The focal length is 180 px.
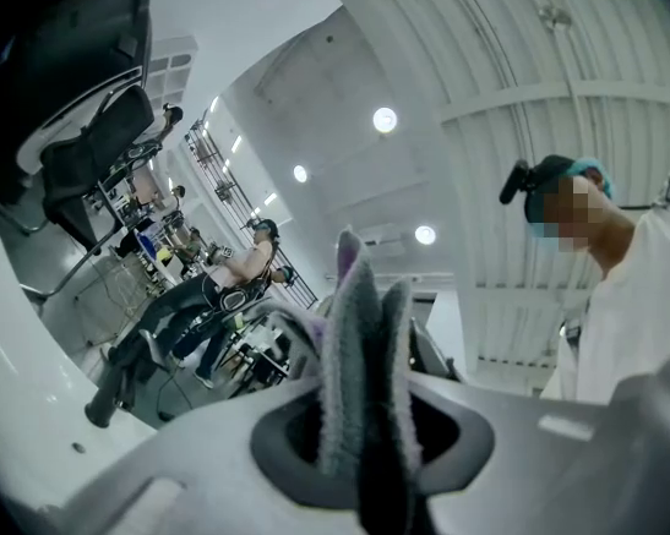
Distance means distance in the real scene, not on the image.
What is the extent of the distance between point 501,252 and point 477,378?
101.45 inches

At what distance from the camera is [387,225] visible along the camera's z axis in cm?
544.3

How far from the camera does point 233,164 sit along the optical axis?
6452 millimetres

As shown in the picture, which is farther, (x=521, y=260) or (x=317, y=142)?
(x=317, y=142)

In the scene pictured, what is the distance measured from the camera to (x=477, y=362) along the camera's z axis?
95.96 inches

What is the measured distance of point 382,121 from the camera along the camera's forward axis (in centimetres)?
344.6

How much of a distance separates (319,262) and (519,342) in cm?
705.7

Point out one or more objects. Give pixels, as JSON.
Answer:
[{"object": "folded cloth", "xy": [359, 361]}]

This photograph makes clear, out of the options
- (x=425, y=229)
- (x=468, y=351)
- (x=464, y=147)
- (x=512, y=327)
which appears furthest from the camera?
(x=425, y=229)

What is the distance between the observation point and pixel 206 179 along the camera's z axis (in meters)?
4.61

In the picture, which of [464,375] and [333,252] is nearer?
[464,375]

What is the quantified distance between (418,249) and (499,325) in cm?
367.9

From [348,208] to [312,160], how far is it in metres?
2.00

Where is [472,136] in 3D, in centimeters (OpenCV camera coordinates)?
(109.1, -113.0, 111.5)

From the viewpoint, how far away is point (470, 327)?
2038 mm

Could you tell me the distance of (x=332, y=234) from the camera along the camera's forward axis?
24.199ft

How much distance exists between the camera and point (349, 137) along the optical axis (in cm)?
465.8

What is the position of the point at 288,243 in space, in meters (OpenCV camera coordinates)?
(-1.731, -0.913, 6.873)
